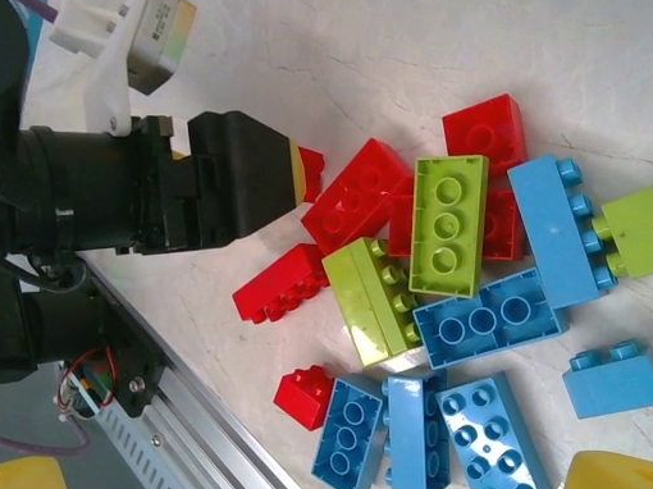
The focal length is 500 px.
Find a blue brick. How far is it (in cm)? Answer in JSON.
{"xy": [497, 455], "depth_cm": 23.8}
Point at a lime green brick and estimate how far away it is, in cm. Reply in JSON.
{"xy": [452, 183], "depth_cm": 23.3}
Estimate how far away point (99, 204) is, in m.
0.223
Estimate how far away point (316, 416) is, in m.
0.287
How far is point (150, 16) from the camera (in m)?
0.233
